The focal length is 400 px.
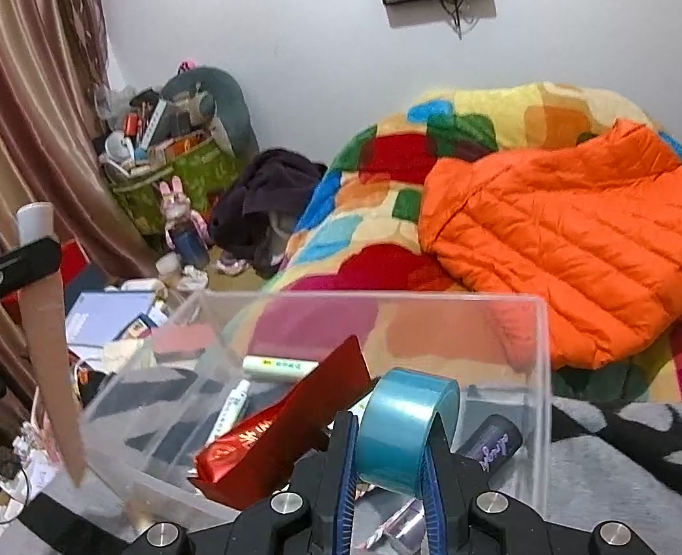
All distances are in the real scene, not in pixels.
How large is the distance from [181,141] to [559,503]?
184.0 centimetres

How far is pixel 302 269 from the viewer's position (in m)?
0.596

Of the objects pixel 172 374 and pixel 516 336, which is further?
pixel 172 374

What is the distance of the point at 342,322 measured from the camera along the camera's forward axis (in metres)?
0.265

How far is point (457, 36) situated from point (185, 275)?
130.1 cm

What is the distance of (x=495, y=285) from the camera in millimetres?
408

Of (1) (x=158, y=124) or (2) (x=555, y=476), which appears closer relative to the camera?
(2) (x=555, y=476)

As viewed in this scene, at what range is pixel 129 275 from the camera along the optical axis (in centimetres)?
175.7

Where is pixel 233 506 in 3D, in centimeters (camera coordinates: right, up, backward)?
(-5.7, -11.1, -17.3)

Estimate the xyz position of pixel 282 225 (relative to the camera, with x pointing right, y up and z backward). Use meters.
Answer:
(-0.146, 0.130, -0.991)

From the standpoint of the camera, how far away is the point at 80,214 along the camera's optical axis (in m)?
1.556

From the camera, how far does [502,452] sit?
0.182m

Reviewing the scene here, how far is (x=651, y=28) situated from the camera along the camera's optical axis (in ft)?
3.193

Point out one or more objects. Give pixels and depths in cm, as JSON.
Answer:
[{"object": "red packet", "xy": [285, 421], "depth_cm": 20.6}, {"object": "purple bottle", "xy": [489, 438], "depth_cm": 18.6}, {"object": "grey-and-black blanket", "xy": [638, 480], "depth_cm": 14.7}, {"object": "orange jacket", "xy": [586, 232], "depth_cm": 39.2}, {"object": "blue tape roll", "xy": [407, 432], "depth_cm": 10.0}]

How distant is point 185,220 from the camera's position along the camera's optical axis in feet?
3.738

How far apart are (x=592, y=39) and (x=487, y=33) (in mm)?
412

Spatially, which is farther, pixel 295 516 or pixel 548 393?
pixel 548 393

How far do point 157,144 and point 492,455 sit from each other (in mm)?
1859
